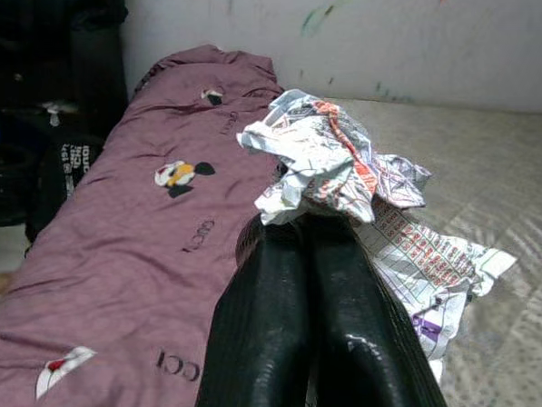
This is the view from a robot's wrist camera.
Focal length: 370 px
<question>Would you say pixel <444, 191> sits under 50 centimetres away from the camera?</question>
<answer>No.</answer>
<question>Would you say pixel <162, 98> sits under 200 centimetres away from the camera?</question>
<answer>Yes.</answer>
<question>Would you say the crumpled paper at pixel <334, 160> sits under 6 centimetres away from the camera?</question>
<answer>No.</answer>
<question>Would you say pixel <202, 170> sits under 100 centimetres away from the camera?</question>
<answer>Yes.</answer>
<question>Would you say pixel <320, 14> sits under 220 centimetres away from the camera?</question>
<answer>Yes.</answer>
